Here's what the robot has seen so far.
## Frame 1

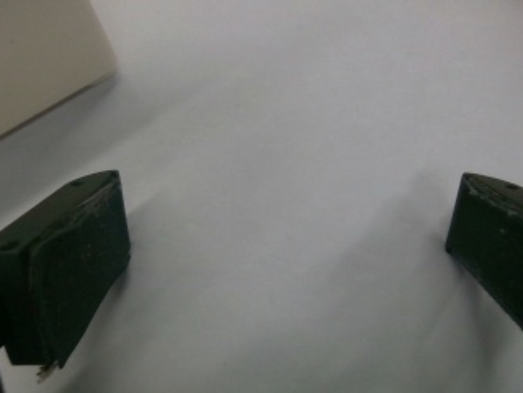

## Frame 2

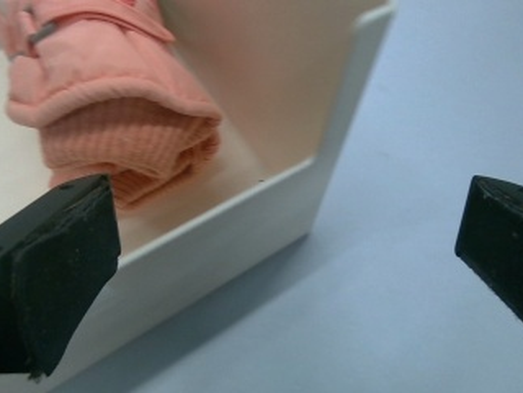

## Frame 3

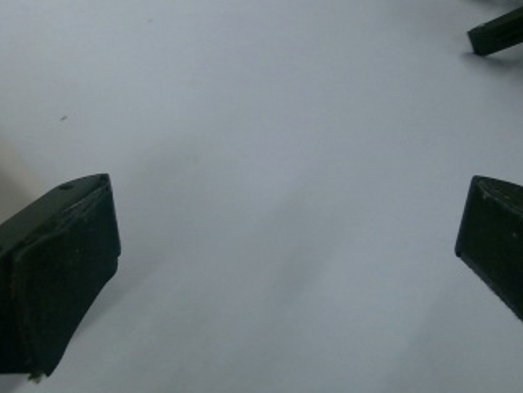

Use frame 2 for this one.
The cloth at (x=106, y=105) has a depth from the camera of 14.8 centimetres.
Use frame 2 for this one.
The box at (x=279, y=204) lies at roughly 15.5 centimetres from the camera.
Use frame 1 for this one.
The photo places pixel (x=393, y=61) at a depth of 12.8 centimetres.
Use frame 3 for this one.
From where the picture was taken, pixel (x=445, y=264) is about 19.8 centimetres away.
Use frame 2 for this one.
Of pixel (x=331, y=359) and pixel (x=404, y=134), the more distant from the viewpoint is pixel (x=404, y=134).
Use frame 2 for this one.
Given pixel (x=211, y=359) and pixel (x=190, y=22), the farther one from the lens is pixel (x=190, y=22).
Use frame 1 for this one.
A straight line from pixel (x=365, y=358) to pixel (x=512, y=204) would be 4.9 centimetres long.
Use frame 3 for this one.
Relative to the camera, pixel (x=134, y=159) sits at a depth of 22.2 centimetres.
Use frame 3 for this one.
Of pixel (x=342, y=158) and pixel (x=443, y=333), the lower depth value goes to pixel (x=443, y=333).
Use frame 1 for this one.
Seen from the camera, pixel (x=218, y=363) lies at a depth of 8.6 centimetres.
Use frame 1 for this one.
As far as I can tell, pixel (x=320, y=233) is 10.0 centimetres from the camera.
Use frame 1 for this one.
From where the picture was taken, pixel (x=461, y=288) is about 9.3 centimetres away.
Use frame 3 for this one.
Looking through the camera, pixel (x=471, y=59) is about 29.0 centimetres away.
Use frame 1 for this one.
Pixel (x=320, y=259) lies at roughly 9.7 centimetres from the camera.
